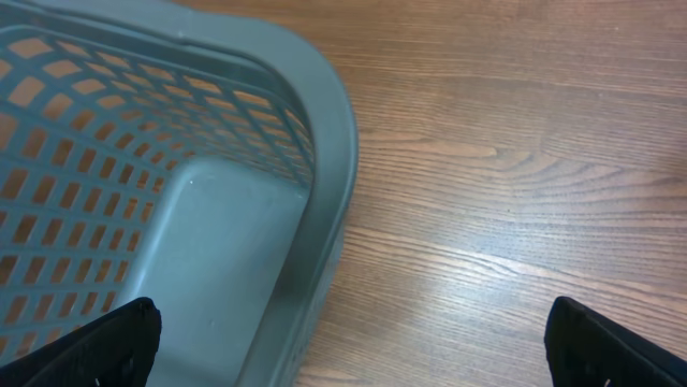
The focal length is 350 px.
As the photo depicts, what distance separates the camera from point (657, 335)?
343 millimetres

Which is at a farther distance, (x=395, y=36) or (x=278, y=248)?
(x=395, y=36)

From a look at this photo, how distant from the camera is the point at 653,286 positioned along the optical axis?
351 millimetres

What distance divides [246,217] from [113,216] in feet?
0.46

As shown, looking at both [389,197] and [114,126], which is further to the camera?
[389,197]

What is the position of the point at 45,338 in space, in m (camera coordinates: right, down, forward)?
(-0.286, 0.137, 0.331)

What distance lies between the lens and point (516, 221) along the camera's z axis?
38.6 cm

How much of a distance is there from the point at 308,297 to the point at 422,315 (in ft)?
0.94

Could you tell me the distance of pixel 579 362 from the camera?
3.25 inches

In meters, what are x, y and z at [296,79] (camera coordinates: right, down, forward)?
(-0.021, -0.050, 0.152)

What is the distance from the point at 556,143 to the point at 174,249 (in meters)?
0.47

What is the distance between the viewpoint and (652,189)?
368 millimetres

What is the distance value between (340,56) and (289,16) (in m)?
0.10

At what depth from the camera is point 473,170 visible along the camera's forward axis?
1.327 ft

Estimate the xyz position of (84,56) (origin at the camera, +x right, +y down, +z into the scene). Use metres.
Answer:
(-0.186, -0.098, 0.246)

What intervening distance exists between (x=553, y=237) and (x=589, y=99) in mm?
166

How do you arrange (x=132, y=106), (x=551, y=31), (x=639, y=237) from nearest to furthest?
(x=132, y=106)
(x=639, y=237)
(x=551, y=31)

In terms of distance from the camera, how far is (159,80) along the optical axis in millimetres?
237

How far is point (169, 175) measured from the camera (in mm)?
435

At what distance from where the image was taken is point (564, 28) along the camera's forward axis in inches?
16.45

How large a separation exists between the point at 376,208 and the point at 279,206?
0.383 feet

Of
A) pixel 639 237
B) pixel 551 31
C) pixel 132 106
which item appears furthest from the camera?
pixel 551 31

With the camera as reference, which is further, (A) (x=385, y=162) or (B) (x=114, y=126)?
(A) (x=385, y=162)
